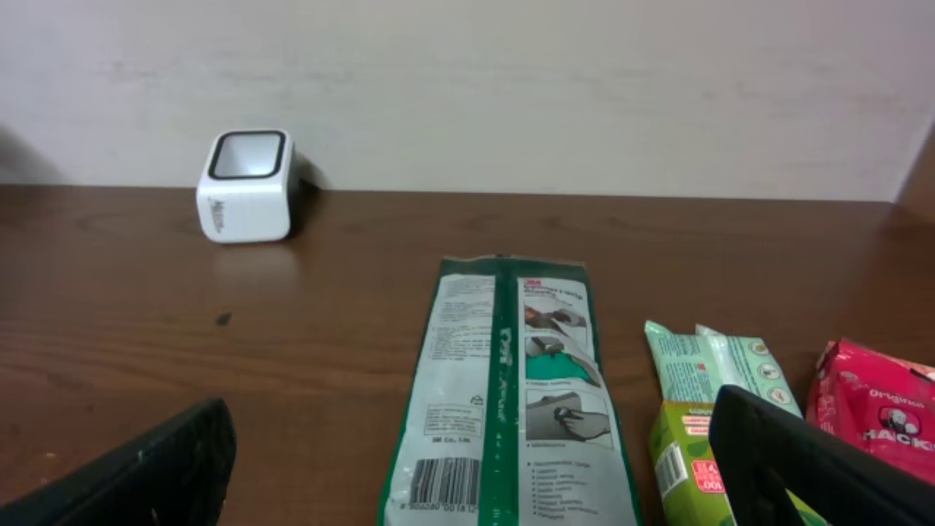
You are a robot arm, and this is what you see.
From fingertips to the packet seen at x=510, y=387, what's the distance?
approximately 219 mm
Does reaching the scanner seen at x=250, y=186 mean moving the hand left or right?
left
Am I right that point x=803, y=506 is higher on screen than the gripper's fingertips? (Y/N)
N
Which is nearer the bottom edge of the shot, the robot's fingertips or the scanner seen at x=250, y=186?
the robot's fingertips
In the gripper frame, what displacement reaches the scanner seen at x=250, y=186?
left: 216 mm, then down: 57 mm, then forward: 388 mm
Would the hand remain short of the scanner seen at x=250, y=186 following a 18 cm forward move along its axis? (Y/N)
Y
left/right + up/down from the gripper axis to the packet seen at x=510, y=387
right: 30 mm, then down: 130 mm
